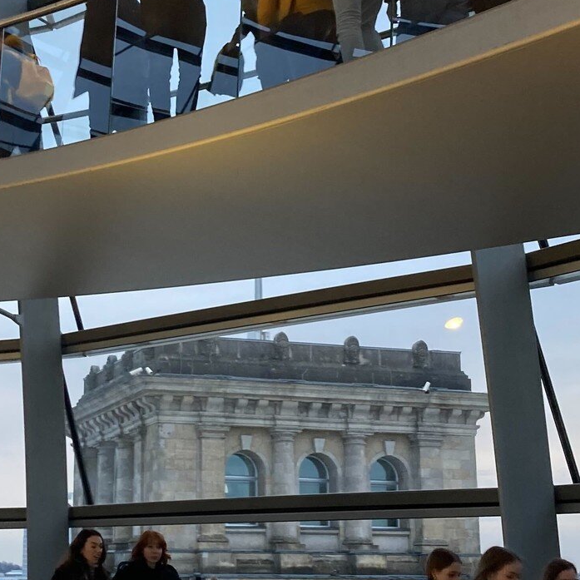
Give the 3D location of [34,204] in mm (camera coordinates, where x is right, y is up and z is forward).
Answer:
(-1765, 594, 8454)

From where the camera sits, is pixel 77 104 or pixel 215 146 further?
pixel 77 104

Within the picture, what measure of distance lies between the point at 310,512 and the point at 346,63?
524 centimetres

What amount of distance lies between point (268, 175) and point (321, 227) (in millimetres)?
1036

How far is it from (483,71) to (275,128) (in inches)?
52.6

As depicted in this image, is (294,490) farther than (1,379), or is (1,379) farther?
(1,379)

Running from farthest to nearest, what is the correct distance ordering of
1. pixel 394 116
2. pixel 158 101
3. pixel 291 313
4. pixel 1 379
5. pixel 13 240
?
pixel 1 379, pixel 291 313, pixel 13 240, pixel 158 101, pixel 394 116

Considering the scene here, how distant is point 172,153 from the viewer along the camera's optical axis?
23.6 feet

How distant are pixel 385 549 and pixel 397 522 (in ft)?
1.01

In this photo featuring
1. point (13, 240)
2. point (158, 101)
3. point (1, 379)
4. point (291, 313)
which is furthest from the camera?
point (1, 379)

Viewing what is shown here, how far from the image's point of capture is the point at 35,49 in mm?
8997

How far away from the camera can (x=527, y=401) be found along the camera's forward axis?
9.69 metres

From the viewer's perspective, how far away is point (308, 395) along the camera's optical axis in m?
11.3

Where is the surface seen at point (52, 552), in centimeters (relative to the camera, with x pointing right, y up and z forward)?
(-233, -258, 1204)

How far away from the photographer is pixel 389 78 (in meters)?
5.97

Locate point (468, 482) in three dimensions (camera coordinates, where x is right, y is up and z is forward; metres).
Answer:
(1.41, -1.53, 10.03)

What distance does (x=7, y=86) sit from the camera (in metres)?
8.90

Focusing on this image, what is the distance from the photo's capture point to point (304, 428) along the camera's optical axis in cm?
1113

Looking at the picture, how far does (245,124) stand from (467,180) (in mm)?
1382

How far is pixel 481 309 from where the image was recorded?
9.80m

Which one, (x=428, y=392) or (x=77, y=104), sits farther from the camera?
(x=428, y=392)

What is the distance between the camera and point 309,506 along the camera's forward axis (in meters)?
10.6

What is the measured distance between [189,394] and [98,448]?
1.23 m
